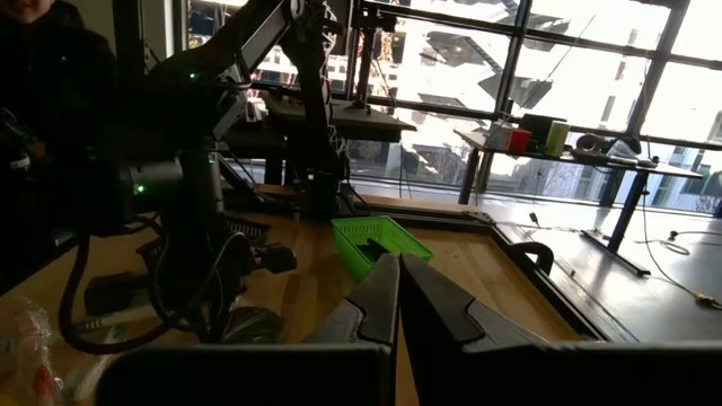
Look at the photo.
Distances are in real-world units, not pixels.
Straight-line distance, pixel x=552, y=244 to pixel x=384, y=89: 203 centimeters.
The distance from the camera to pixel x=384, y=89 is 346 centimeters.
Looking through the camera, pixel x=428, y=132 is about 355 centimeters away.
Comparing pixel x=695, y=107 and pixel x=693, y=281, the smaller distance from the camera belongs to pixel x=693, y=281.
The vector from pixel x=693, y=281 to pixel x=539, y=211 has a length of 129 centimeters.
